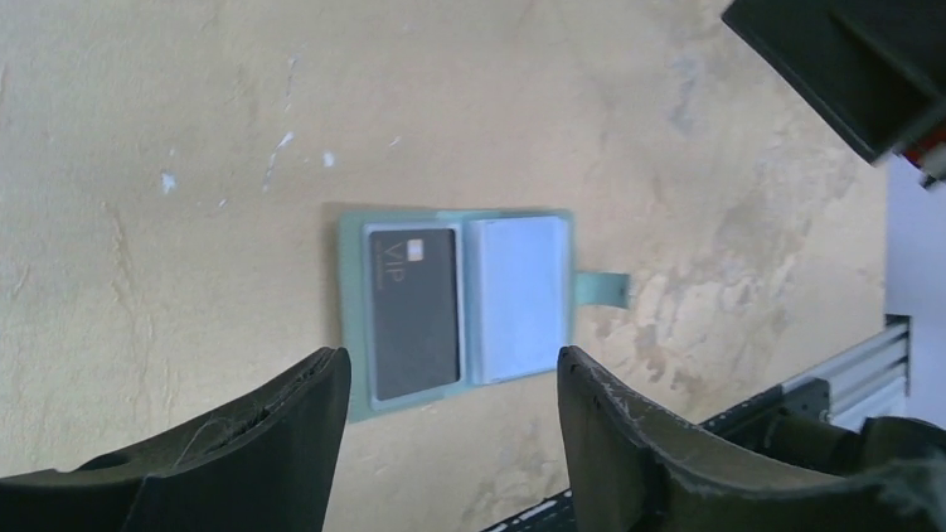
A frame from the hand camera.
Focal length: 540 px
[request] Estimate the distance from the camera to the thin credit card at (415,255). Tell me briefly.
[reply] It's roughly 0.282 m from the lens.
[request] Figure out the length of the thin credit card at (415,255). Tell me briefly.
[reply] I make the thin credit card at (415,255) about 0.084 m.
